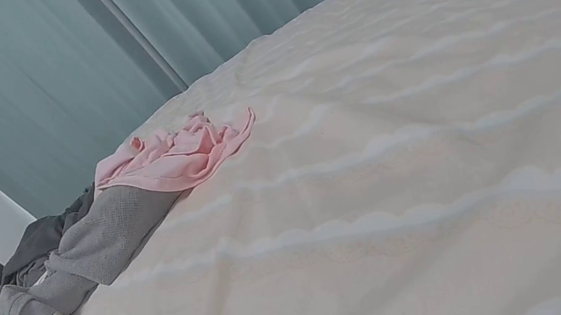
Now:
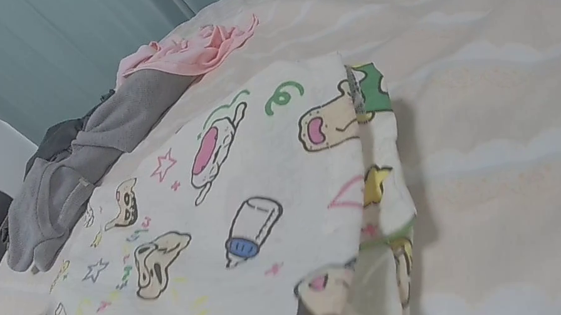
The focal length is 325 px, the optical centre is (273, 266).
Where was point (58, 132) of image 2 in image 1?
[38, 231]
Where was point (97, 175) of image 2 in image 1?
[73, 306]
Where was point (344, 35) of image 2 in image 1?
[381, 177]
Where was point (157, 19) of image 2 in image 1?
[149, 90]
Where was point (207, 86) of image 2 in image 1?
[196, 211]
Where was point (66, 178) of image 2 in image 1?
[37, 314]
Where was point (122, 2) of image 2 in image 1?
[114, 73]
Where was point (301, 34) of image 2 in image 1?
[314, 159]
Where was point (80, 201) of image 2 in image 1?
out of view
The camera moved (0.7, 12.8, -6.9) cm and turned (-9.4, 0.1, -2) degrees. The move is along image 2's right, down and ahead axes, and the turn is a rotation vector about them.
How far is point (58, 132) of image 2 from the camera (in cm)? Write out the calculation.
Same point in image 1: (38, 231)
Lens distortion: too large to triangulate
Depth by eye ~ 63.8 cm
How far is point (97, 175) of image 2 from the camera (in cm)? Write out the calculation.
Same point in image 1: (73, 306)
Lens distortion: too large to triangulate
Depth by eye ~ 48.5 cm
